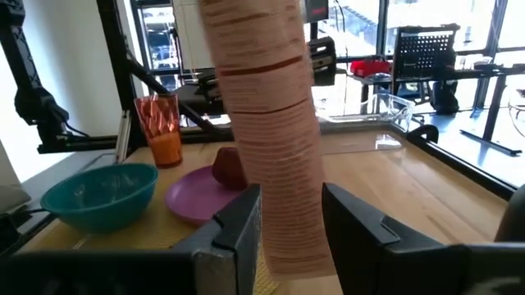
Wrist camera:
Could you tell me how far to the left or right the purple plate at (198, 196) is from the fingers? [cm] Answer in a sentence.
I need to move sideways to line up with the purple plate at (198, 196), and the move is 13.3 centimeters left.
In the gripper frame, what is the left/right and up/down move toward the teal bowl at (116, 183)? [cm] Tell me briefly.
Move the gripper 27.2 centimeters left and 15.9 centimeters down.
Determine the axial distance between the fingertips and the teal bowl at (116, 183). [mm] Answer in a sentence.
The fingertips would draw level with the teal bowl at (116, 183) after a forward move of 310 millimeters.
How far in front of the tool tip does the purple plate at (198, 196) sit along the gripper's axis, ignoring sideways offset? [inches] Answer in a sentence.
The forward offset of the purple plate at (198, 196) from the gripper's fingertips along the tool axis is 12.2 inches.
